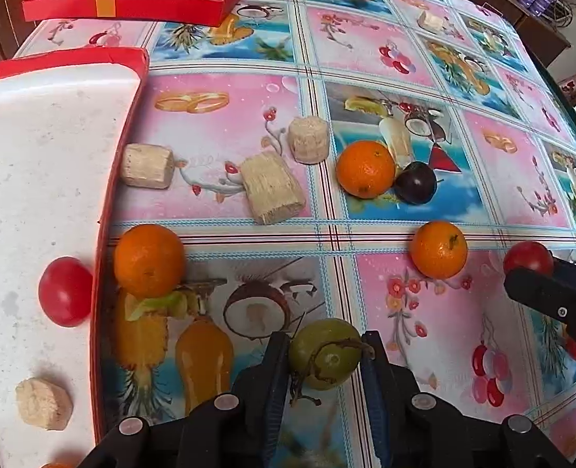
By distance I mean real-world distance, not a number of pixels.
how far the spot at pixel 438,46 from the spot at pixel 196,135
331 mm.
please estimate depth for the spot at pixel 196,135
198 mm.
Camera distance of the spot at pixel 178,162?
188 mm.
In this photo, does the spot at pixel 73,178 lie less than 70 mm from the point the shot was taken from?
No.
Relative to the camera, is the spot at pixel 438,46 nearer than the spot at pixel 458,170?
No.
